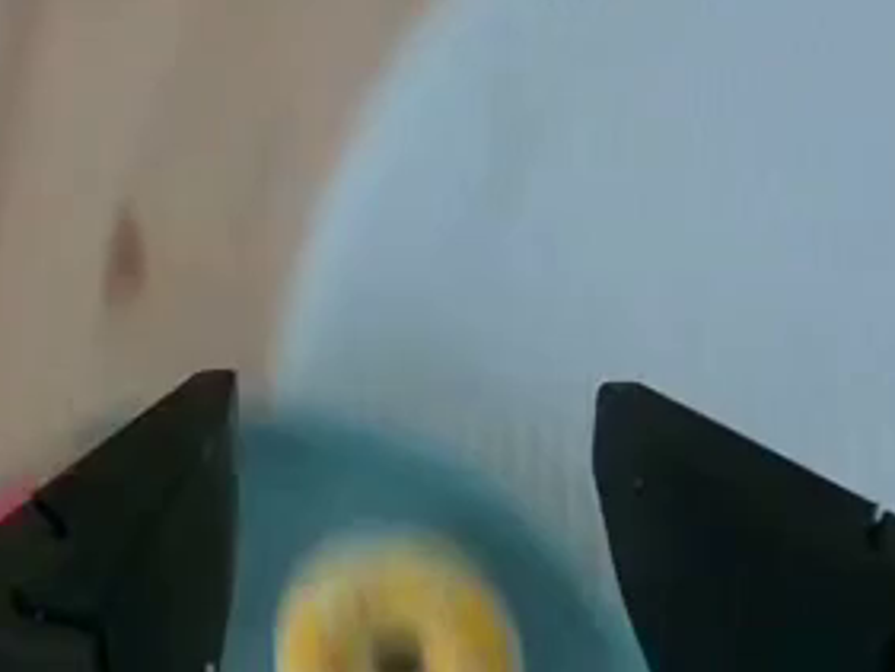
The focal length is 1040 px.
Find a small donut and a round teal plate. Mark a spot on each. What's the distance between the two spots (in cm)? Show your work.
Small donut: at (396, 651), depth ≈ 20.8 cm
Round teal plate: at (332, 482), depth ≈ 22.7 cm
Offset across the image ≈ 3.2 cm
Depth offset = 22.7 - 20.8 = 1.9 cm
Straight-line distance = √(offset across the image² + depth offset²) = √(3.2² + 1.9²) = 3.7 cm
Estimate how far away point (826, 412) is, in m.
0.219
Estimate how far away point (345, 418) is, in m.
0.234
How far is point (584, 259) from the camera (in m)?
0.231
